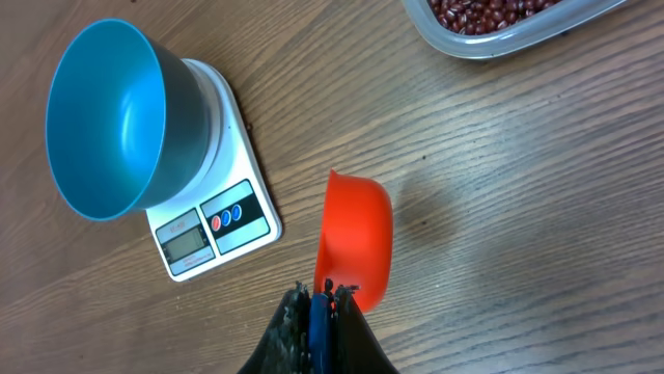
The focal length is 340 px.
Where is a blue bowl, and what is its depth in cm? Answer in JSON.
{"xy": [128, 126], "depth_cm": 35.3}
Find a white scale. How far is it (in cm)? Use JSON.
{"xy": [218, 221], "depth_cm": 33.0}
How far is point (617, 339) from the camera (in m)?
0.21
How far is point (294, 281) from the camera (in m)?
0.31
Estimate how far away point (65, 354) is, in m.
0.47
